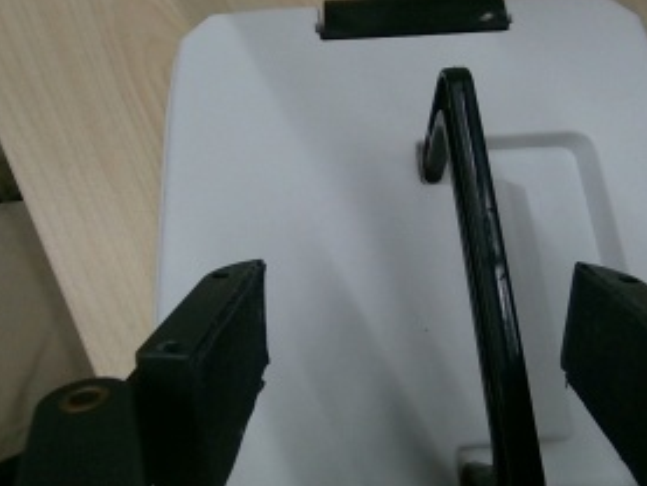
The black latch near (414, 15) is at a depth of 7.2 inches.
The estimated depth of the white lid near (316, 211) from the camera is 6.4 inches.
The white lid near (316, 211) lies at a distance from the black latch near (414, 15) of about 3.3 inches.
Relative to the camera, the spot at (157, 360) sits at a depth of 2.7 inches.
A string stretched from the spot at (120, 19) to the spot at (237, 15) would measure 2.7 inches.
